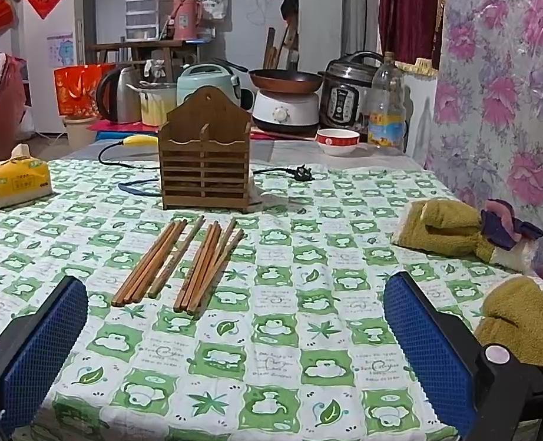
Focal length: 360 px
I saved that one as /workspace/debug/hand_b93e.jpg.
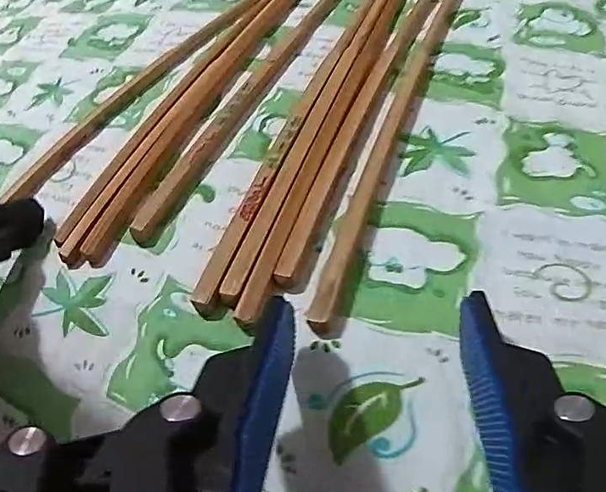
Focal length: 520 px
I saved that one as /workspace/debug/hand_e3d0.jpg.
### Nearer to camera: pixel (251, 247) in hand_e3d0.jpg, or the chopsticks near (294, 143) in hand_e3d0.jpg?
Pixel (251, 247) in hand_e3d0.jpg is nearer the lens.

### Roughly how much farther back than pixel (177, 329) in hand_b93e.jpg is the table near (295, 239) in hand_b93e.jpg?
It's 17.9 centimeters farther away.

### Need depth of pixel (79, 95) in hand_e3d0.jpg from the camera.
Roughly 22.9 centimeters.

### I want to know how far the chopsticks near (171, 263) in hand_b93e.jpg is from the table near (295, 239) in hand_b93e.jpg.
Straight line: 17.3 centimeters.

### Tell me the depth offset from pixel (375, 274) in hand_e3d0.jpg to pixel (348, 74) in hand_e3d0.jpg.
Roughly 5.6 centimeters farther from the camera.

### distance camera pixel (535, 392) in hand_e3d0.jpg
That's 8.1 centimeters.

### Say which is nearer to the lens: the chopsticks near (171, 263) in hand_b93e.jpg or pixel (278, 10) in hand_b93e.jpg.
The chopsticks near (171, 263) in hand_b93e.jpg, it seems.

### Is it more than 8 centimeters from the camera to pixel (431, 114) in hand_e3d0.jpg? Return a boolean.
true

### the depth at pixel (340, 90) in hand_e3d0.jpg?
About 19.8 centimeters.

